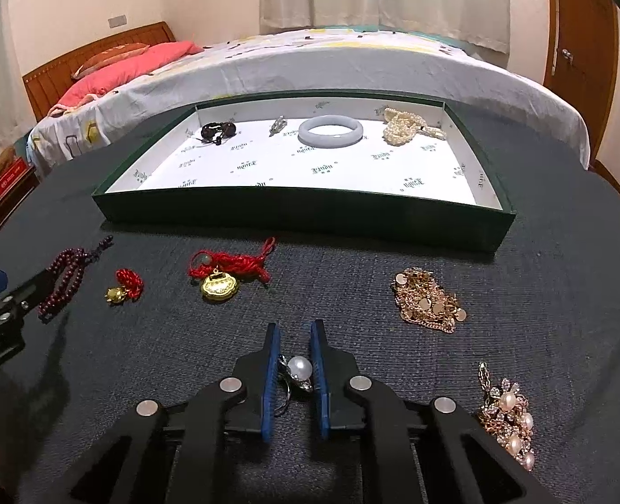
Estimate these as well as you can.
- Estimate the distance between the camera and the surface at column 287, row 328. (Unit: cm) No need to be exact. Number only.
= 13
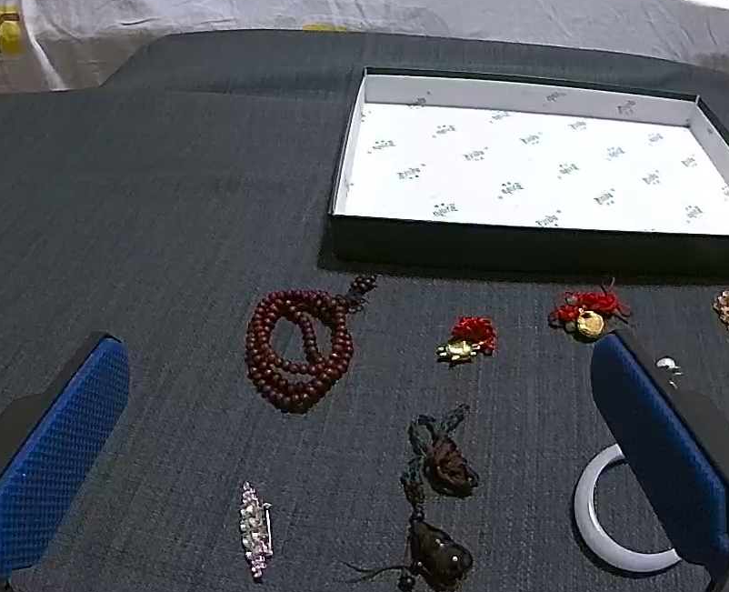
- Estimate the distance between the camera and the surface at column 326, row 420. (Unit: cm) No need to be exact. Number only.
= 27
